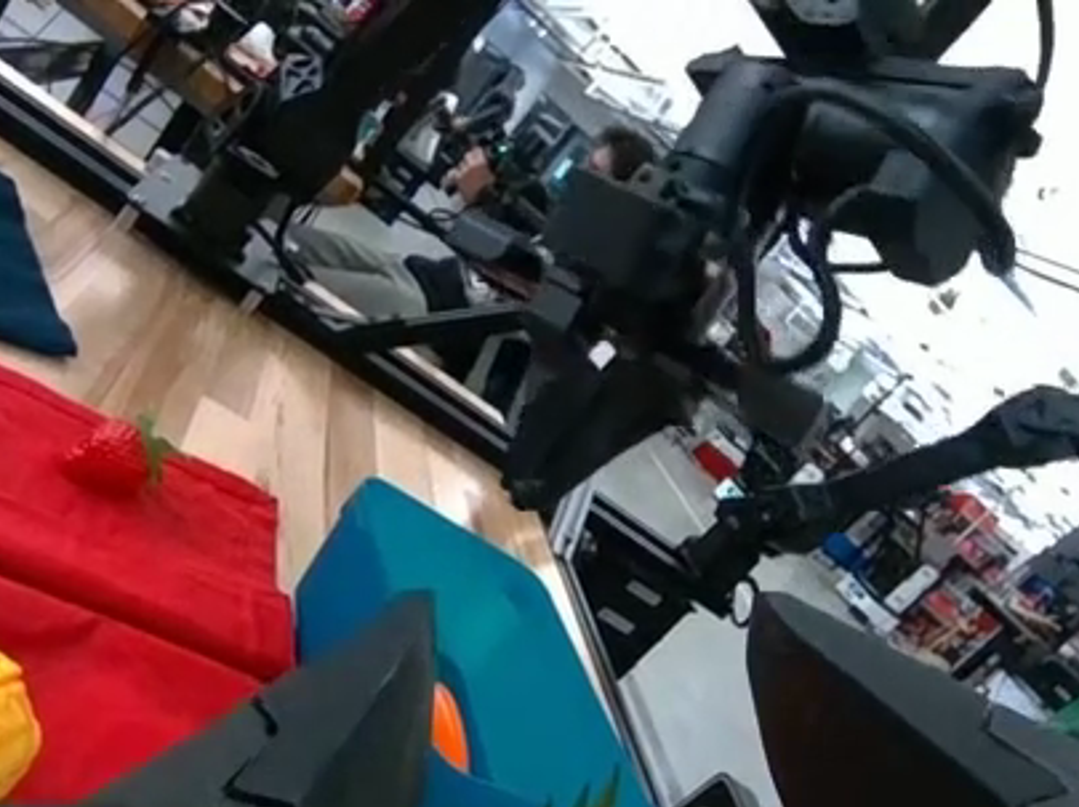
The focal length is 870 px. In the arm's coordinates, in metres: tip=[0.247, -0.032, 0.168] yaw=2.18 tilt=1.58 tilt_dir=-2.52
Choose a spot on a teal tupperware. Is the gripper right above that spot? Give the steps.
Teal tupperware: at (472, 627)
Where the gripper would land: below the image
Offset right in the image ~ 0.080 m
Offset up in the image ~ 0.336 m
Image right, in the arm's axes = (cos(yaw), sin(yaw)) = (cos(2.18), sin(2.18)) = (-0.572, 0.820)
Image up, in the arm's axes = (-sin(yaw), cos(yaw)) = (-0.820, -0.572)
Move = offset right * image right + offset up * image up = 0.080 * (-0.572, 0.820) + 0.336 * (-0.820, -0.572) = (-0.321, -0.127) m
Goal = tip + move = (0.247, -0.032) + (-0.321, -0.127) = (-0.074, -0.159) m
Length of the move = sqrt((-0.321)**2 + (-0.127)**2) = 0.345 m
Lined up (within 0.02 m)? 0.345 >= 0.02, so no
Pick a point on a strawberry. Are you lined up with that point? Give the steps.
Strawberry: at (113, 454)
Where the gripper would land: below the image
Offset right in the image ~ -0.117 m
Offset up in the image ~ 0.269 m
Image right, in the arm's axes = (cos(yaw), sin(yaw)) = (cos(2.18), sin(2.18)) = (-0.572, 0.820)
Image up, in the arm's axes = (-sin(yaw), cos(yaw)) = (-0.820, -0.572)
Move = offset right * image right + offset up * image up = -0.117 * (-0.572, 0.820) + 0.269 * (-0.820, -0.572) = (-0.154, -0.250) m
Goal = tip + move = (0.247, -0.032) + (-0.154, -0.250) = (0.093, -0.282) m
Length of the move = sqrt((-0.154)**2 + (-0.250)**2) = 0.294 m
Lined up (within 0.02 m)? 0.294 >= 0.02, so no
